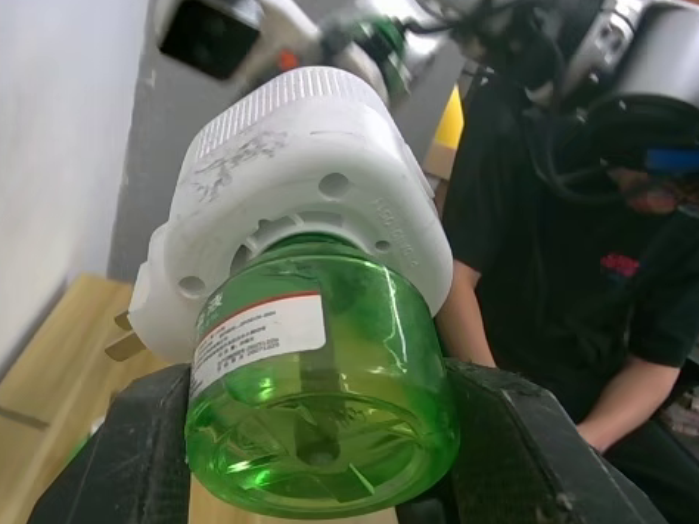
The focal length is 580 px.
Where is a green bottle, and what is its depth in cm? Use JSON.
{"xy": [320, 408], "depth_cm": 7.8}
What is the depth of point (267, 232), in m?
0.104
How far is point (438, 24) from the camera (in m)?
0.277
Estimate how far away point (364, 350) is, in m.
0.079
